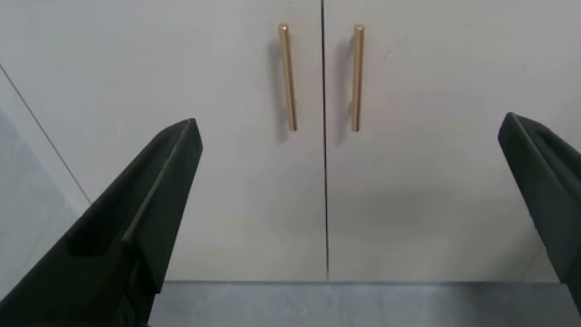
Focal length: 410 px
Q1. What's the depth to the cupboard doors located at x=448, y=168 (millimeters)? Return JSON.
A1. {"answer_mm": 564}

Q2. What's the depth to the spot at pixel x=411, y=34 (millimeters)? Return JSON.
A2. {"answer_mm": 413}

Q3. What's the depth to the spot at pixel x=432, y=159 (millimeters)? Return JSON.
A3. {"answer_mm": 550}

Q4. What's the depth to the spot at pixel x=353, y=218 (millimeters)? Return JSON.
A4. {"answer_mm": 656}

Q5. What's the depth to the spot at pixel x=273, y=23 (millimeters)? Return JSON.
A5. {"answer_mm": 413}

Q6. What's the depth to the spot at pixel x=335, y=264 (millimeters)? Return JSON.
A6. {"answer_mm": 769}

